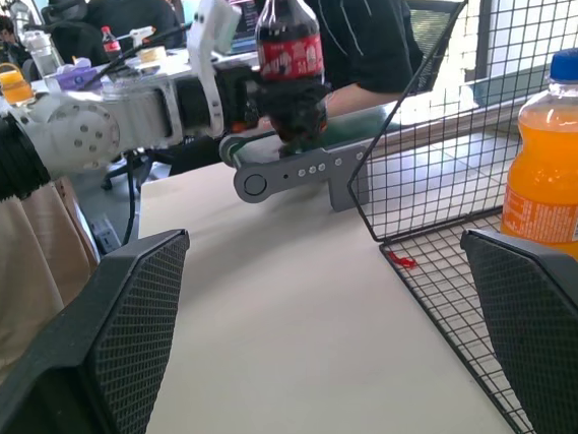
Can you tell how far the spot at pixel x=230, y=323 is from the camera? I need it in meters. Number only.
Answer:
0.325
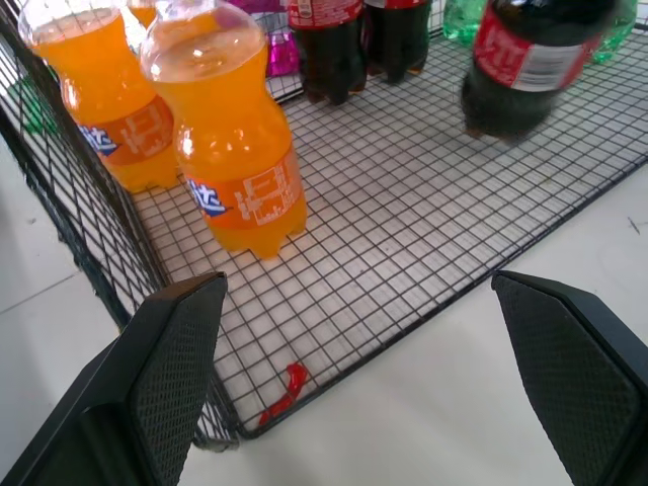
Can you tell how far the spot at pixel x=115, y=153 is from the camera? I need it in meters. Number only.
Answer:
0.268
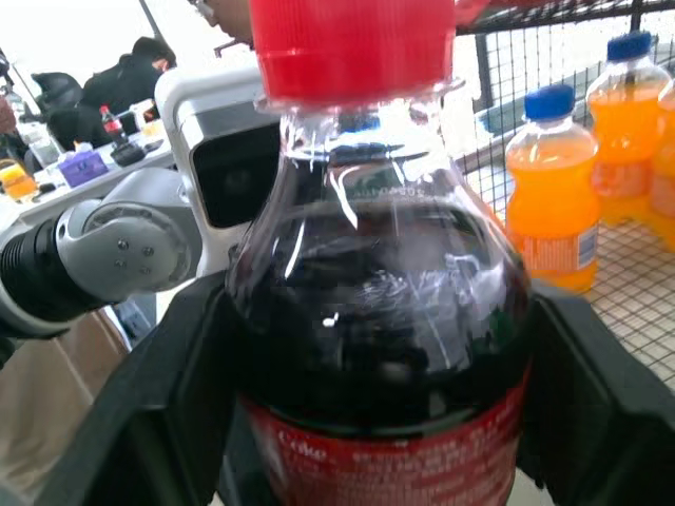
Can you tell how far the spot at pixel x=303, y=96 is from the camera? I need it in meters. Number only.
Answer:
0.062
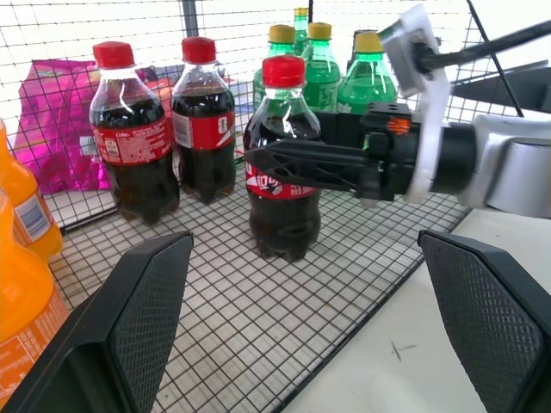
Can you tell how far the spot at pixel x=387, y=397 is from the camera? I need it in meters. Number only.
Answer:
0.197
